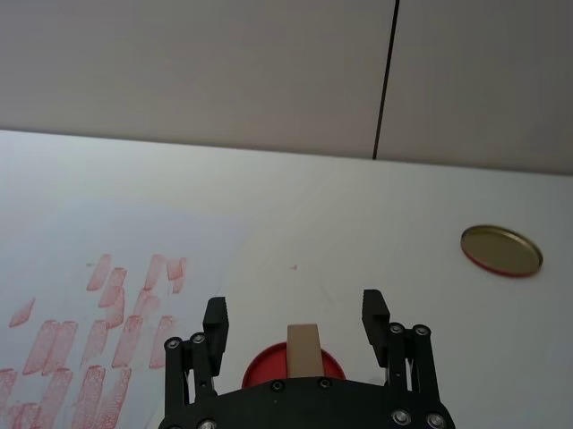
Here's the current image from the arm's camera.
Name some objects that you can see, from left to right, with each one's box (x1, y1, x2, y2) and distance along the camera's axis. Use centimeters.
white paper sheet: [0, 201, 249, 428]; 29.6 cm
red round ink pad: [242, 342, 346, 388]; 23.2 cm
round gold metal lid: [461, 225, 543, 277]; 32.7 cm

